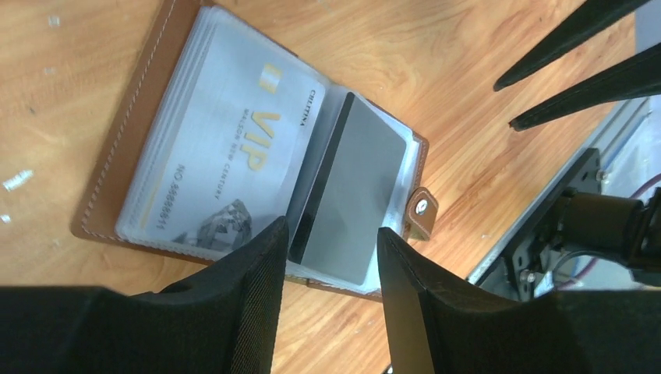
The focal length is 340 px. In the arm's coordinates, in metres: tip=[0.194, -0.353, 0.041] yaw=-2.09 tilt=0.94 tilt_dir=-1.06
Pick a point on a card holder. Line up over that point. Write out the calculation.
Card holder: pixel (106, 190)
Spot straight below the gripper: (323, 228)
Offset right in the image ~ -0.083 m
Offset up in the image ~ 0.018 m
Image right, in the arm's axes = (cos(yaw), sin(yaw)) = (cos(-2.09), sin(-2.09)) = (-0.496, -0.868)
Image up, in the arm's axes = (-sin(yaw), cos(yaw)) = (0.868, -0.496)
Move = offset right * image right + offset up * image up = -0.083 * (-0.496, -0.868) + 0.018 * (0.868, -0.496) = (0.057, 0.063) m
New position = tip + move = (0.194, -0.353) + (0.057, 0.063) = (0.251, -0.290) m
Length of the move = sqrt(0.057**2 + 0.063**2) = 0.085 m
Lined up already (within 0.02 m)? 0.085 >= 0.02, so no
